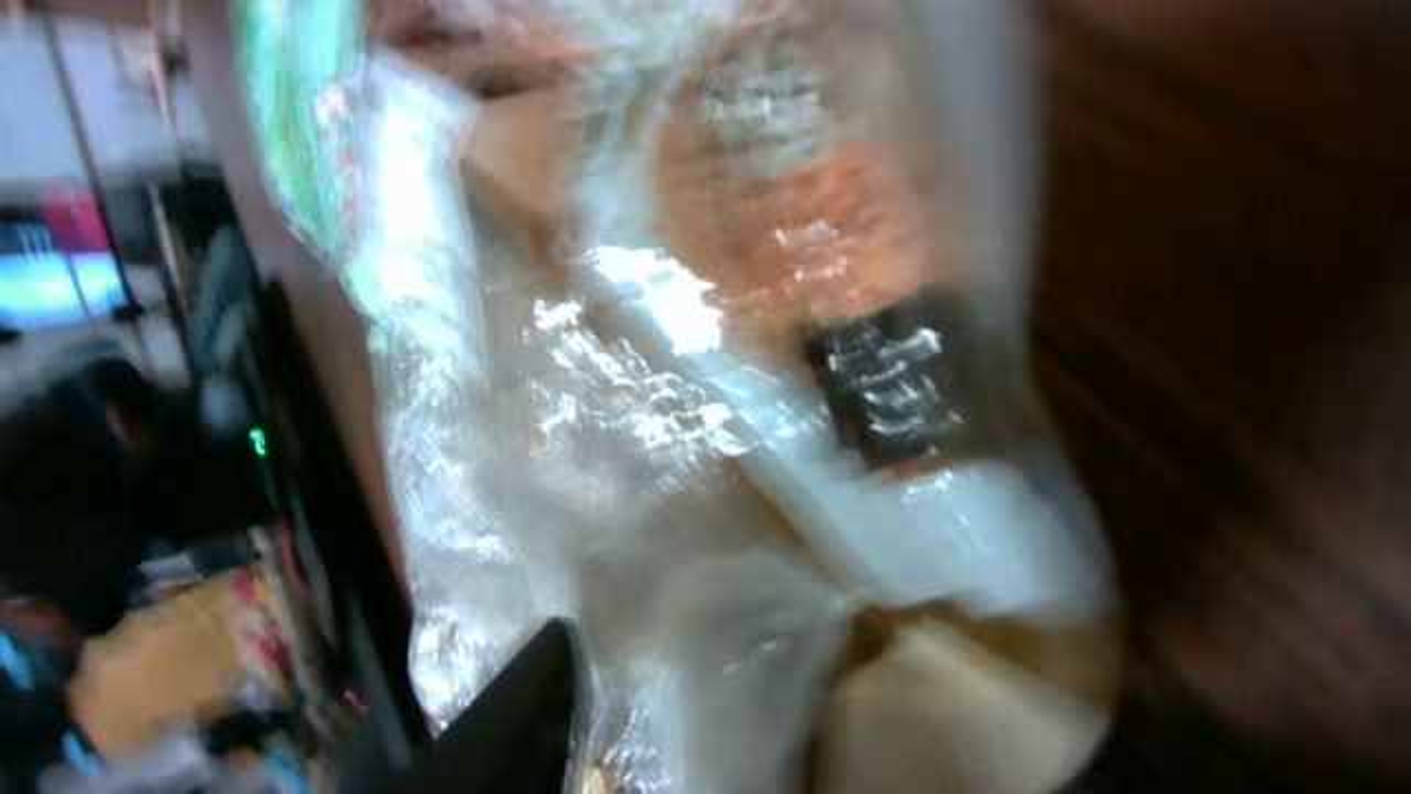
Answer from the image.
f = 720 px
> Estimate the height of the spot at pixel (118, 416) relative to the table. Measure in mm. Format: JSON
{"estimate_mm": 93}
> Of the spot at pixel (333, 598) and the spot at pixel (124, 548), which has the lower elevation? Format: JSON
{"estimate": "spot at pixel (333, 598)"}
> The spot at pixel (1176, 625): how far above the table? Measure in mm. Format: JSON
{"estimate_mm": 0}
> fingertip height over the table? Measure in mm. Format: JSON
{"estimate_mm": 17}
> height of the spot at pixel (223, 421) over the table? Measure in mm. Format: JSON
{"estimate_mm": 52}
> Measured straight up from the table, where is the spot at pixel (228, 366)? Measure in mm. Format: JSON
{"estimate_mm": 43}
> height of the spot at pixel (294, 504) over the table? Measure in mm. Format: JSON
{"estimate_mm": 30}
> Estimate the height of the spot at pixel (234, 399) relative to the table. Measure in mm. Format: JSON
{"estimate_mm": 44}
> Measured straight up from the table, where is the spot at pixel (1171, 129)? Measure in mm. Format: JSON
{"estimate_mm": 0}
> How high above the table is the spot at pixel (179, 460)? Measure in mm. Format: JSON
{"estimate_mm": 74}
